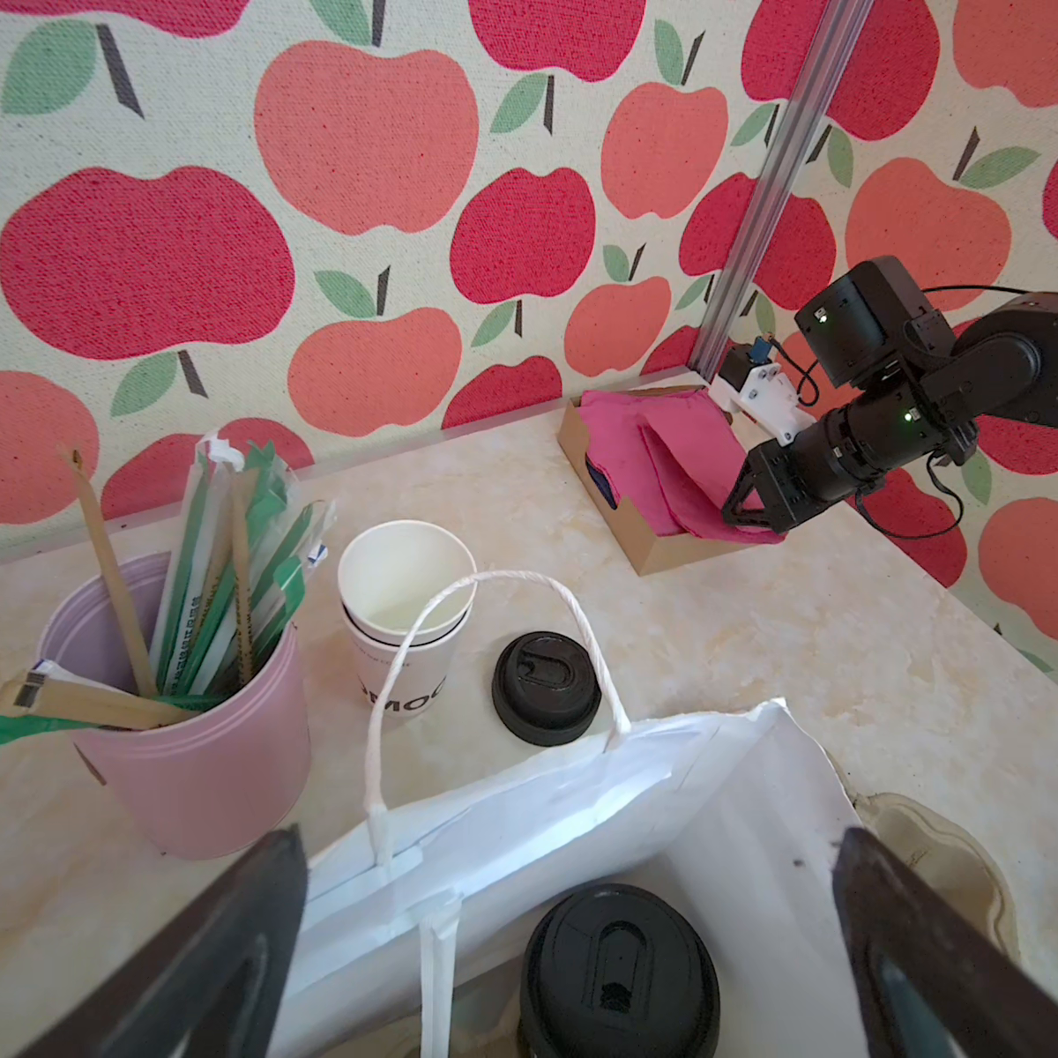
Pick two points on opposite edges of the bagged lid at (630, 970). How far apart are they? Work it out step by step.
True span ≈ 8.7 cm
Edges: (522, 970), (713, 970)
Span in the image = 713 - 522 = 191 px
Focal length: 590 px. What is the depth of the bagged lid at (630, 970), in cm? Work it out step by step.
Distance from the camera = focal length · true span / span in the image = 590 · 8.7 / 191 = 26.9 cm
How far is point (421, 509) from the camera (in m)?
0.596
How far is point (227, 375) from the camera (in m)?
0.521
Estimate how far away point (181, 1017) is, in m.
0.067
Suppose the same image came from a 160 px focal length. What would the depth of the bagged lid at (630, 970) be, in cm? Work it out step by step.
Distance from the camera = focal length · true span / span in the image = 160 · 8.7 / 191 = 7.3 cm
